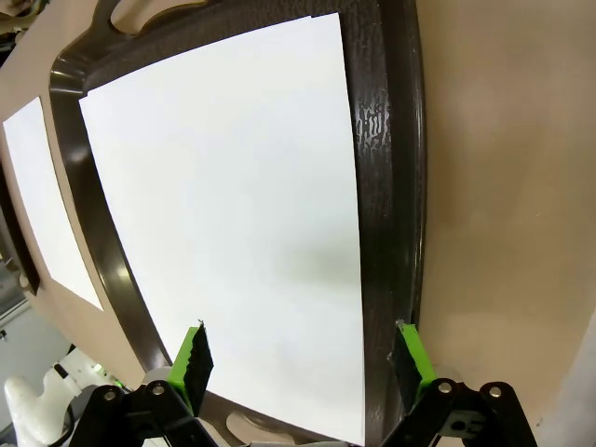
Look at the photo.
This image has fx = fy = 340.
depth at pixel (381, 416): 0.219 m
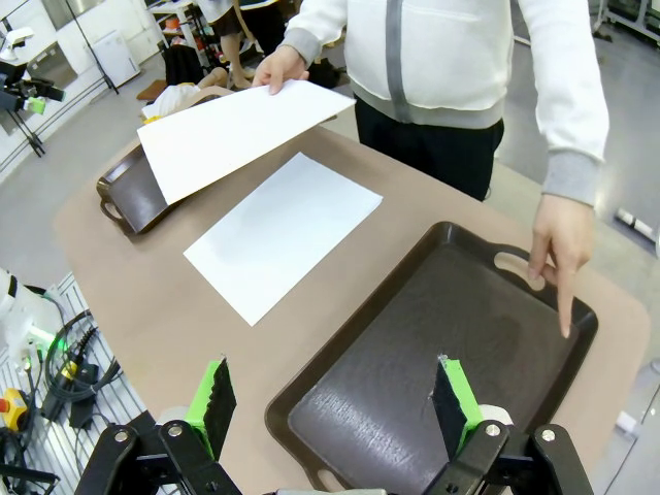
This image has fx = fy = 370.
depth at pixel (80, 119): 3.115 m
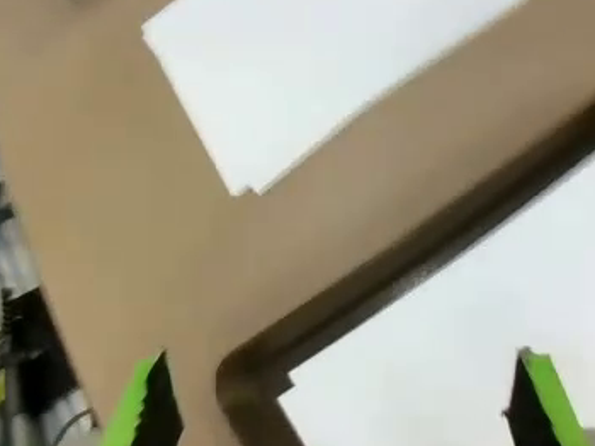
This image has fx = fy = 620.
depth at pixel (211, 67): 0.535 m
